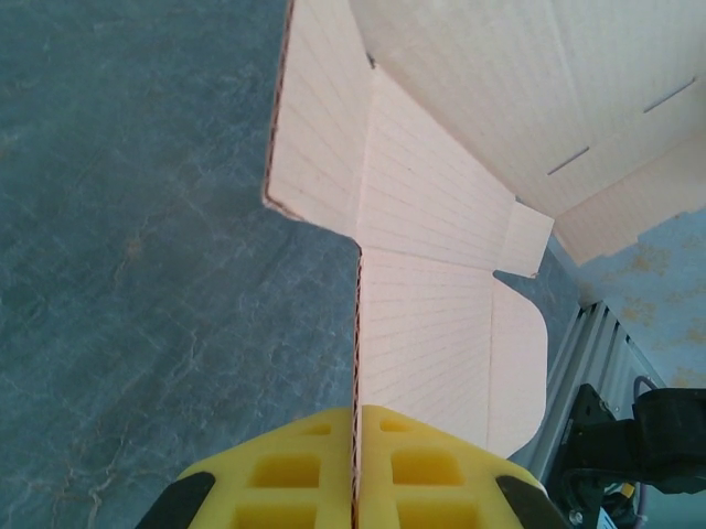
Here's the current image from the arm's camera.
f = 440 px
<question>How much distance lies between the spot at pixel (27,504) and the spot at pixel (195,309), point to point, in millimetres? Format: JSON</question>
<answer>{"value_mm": 140}</answer>
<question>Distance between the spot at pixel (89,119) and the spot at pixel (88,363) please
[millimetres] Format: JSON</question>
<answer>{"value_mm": 186}</answer>
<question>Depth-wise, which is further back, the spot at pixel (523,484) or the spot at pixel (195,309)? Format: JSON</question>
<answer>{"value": "spot at pixel (195,309)"}</answer>
